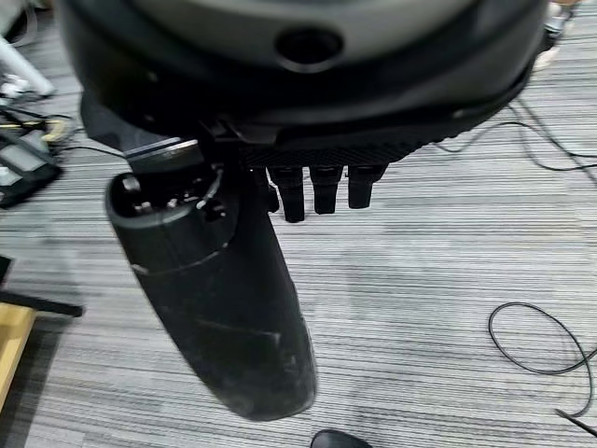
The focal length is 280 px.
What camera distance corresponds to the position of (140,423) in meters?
0.605

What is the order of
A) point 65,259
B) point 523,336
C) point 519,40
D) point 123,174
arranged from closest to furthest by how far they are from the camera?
point 519,40
point 123,174
point 523,336
point 65,259

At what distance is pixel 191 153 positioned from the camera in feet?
0.200

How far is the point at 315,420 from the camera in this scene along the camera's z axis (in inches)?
21.94

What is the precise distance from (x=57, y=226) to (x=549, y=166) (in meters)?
1.398

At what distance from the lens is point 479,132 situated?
0.766 m

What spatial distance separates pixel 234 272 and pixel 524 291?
71.9 cm

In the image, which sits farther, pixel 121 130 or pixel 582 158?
pixel 582 158

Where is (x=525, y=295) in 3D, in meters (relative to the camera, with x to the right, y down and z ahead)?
(0.469, 0.130, 0.586)

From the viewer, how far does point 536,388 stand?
0.518 metres

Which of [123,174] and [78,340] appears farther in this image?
[78,340]

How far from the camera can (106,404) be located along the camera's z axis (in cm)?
63.1

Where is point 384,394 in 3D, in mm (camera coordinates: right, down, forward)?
(169, 317, 555)

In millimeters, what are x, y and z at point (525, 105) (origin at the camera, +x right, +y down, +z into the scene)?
(621, -345, 774)

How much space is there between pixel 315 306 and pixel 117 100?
2.056ft

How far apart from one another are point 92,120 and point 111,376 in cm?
79.4

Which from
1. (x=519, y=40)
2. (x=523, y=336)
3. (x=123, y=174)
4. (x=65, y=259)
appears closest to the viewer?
(x=519, y=40)

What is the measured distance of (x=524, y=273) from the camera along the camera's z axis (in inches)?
23.77

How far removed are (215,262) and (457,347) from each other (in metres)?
0.644

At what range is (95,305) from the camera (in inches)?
29.33

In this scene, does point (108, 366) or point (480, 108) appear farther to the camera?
point (108, 366)

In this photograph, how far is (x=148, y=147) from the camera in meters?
0.061

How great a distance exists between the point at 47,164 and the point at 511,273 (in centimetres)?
135.6
